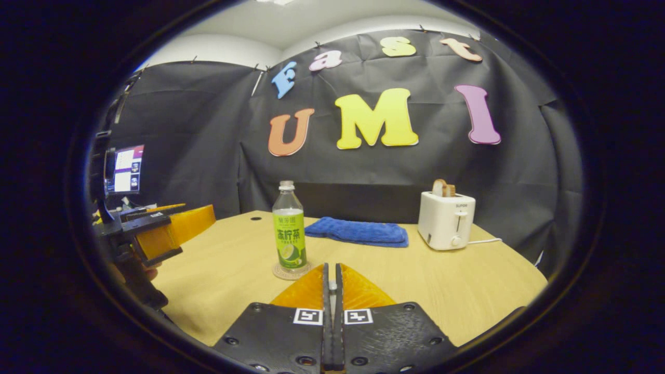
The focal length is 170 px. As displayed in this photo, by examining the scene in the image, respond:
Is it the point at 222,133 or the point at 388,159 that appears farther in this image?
the point at 222,133

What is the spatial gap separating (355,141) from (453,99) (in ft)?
1.608

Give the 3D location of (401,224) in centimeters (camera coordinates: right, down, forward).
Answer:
(27.1, 15.1, 60.9)

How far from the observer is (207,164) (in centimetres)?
77.1

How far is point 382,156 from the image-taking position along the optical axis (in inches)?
24.53

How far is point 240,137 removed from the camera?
0.926 meters

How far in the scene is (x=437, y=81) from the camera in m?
0.473

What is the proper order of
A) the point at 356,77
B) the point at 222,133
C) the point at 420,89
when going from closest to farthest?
the point at 420,89
the point at 356,77
the point at 222,133

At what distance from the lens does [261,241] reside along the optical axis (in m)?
0.465

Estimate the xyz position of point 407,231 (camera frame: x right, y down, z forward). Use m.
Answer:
(0.266, 0.165, 0.541)

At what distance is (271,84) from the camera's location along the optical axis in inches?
36.47

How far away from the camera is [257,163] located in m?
0.880

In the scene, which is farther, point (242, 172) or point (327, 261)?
point (242, 172)

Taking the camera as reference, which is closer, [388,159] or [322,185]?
[388,159]

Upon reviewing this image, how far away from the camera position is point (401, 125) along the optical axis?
1.907ft

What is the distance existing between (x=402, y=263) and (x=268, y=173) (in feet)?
2.591

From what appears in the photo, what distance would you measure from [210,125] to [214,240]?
827mm

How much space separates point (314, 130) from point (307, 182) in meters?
0.294

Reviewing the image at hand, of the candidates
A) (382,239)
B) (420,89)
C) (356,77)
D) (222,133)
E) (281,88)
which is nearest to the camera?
(382,239)

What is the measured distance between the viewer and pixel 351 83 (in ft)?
2.213

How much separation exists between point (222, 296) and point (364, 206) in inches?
23.33

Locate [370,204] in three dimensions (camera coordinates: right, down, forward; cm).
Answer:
(14.9, 6.1, 65.2)

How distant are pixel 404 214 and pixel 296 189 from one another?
19.83 inches
